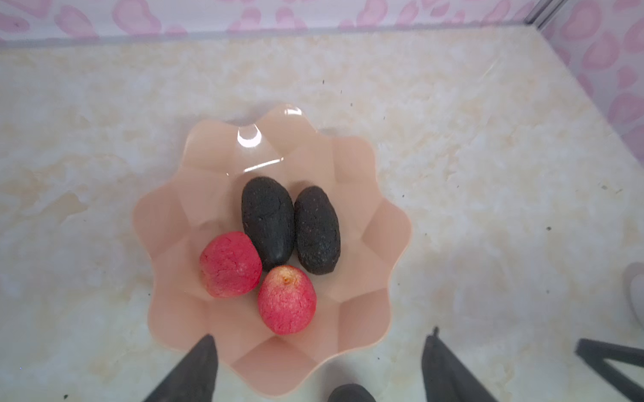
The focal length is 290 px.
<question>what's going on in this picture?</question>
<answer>a peach-colored bowl with a wavy rim sits on a pale marbled surface, holding two dark oval items and two reddish round fruits, with blurry dark gripper parts near the bottom edge.</answer>
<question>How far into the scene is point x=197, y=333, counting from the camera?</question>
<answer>23.6 cm</answer>
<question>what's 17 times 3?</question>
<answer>51</answer>
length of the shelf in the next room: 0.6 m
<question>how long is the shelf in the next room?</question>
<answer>the shelf in the next room is 0.6 m long.</answer>
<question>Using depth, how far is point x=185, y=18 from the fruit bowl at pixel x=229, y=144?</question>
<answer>25.1 cm</answer>
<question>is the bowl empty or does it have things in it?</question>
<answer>it has things in it</answer>
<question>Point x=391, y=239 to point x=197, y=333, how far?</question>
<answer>19.0 cm</answer>
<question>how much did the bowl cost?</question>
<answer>i can't tell the bowl's price from a photo.</answer>
